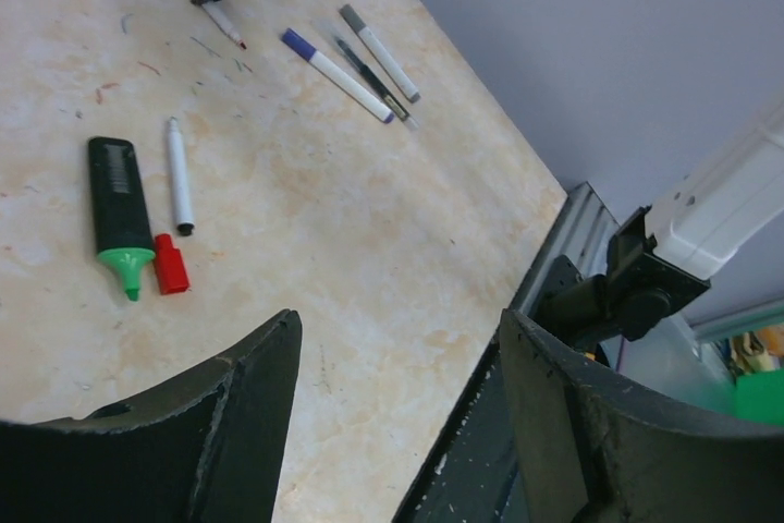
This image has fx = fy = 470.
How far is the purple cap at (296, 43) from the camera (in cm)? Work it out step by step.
Real size ~ 2.9 cm
Endpoints: (285, 33), (311, 56)
Apparent size = sqrt((311 - 285)**2 + (56 - 33)**2) = 35 px
Distance from the camera = focal length * real size / apparent size = 470 * 2.9 / 35 = 38.9 cm
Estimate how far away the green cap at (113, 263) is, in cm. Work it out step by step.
Real size ~ 2.2 cm
Endpoints: (98, 258), (140, 274)
Apparent size = sqrt((140 - 98)**2 + (274 - 258)**2) = 45 px
Distance from the camera = focal length * real size / apparent size = 470 * 2.2 / 45 = 23.0 cm
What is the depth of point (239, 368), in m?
0.095
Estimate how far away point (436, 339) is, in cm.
38.1
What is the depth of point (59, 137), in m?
0.259
